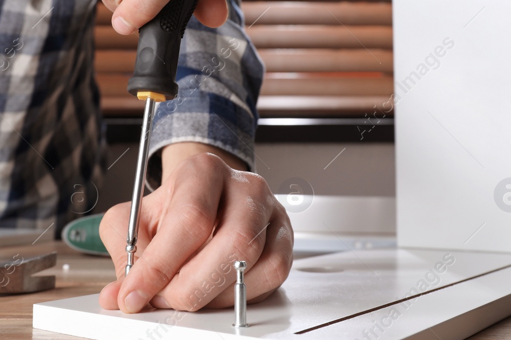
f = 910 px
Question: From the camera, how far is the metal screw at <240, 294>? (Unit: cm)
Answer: 48.2 cm

